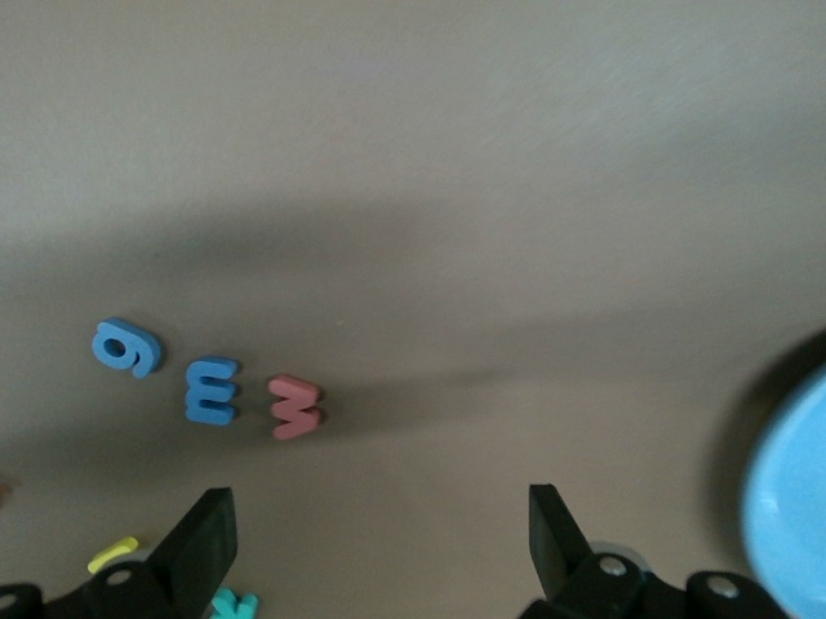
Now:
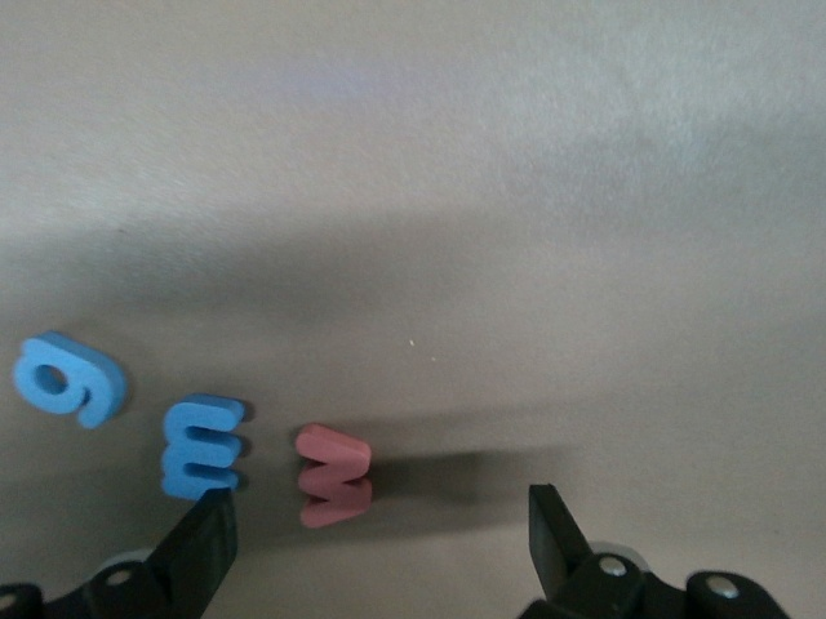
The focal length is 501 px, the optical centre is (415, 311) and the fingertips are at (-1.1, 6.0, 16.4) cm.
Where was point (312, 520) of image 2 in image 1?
[281, 434]
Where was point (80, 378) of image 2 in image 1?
[133, 347]
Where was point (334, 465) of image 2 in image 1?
[294, 400]
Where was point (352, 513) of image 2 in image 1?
[307, 429]
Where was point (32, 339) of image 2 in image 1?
[103, 322]
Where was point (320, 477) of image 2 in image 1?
[285, 407]
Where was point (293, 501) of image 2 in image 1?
[268, 421]
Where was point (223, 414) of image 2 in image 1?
[223, 368]
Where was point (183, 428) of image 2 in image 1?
[198, 377]
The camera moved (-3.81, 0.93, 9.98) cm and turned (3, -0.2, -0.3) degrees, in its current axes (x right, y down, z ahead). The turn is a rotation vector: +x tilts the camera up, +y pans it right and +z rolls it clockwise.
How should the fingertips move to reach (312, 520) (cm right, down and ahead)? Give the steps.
In image 1: (281, 434)
Lens distortion: small
With the camera's turn undone = (281, 434) rotated by (-3, 0.2, 0.3) degrees = (280, 461)
Parallax in y = 461 - 520 = -59 px
Pixels from centre = 461 - 311 = 150 px
Depth = (focal length × move down - pixels from centre × move ahead) / parallax = (501 × 0.93 - 150 × 9.98) / (-59) = (465.93 - 1497) / (-59) = -1031.07 / (-59) = 17.5 cm
Right of the camera = (x - centre x) × depth / focal length = (312 - 415) × 17.5 / 501 = -3.6 cm
Down from the camera = (y - centre y) × depth / focal length = (520 - 311) × 17.5 / 501 = 7.3 cm
From the fingertips = (right, down, depth) - fingertips = (-3.6, 7.3, 17.5) - (-1.1, 6.0, 16.4) = (-2.5, 1.3, 1.1) cm
Would the fingertips close on that exact spot? maybe
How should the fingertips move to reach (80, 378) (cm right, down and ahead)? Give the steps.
In image 1: (133, 347)
Lens distortion: small
With the camera's turn undone = (133, 347) rotated by (-3, 0.2, 0.3) degrees = (134, 372)
Parallax in x = 134 - 80 = 54 px
Pixels from centre = 134 - 415 = -281 px
Depth = (focal length × move right - pixels from centre × move ahead) / parallax = (501 × (-3.81) - (-281) × 9.98) / 54 = (-1908.81 - (-2804.38)) / 54 = 895.57 / 54 = 16.6 cm
Right of the camera ≈ -11.3 cm
Down from the camera ≈ 2.2 cm
From the fingertips = (right, down, depth) - fingertips = (-11.3, 2.2, 16.6) - (-1.1, 6.0, 16.4) = (-10.2, -3.8, 0.2) cm
Would the fingertips close on that exact spot? no
